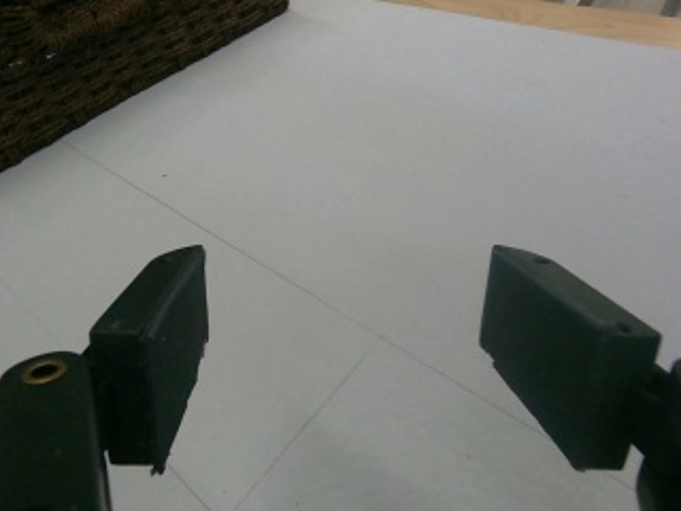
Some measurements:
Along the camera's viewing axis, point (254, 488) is 16.1 cm out.
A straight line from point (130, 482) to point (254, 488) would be 4.7 cm long.
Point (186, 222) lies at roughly 25.5 cm from the camera.
